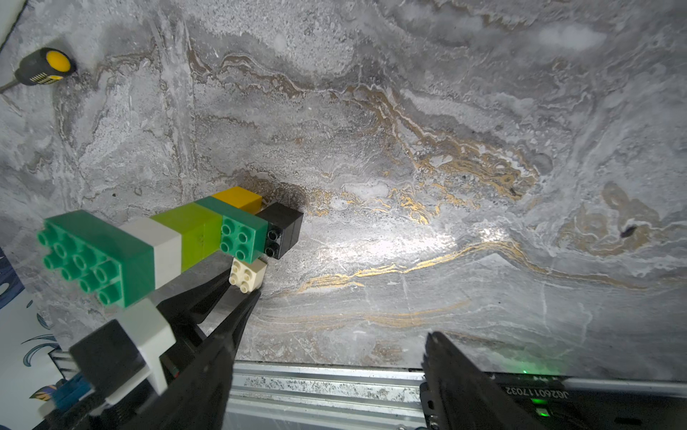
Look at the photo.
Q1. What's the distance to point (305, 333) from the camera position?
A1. 0.285 m

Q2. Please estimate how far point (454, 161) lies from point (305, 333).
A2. 0.235 m

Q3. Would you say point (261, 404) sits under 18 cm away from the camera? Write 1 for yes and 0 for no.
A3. 0

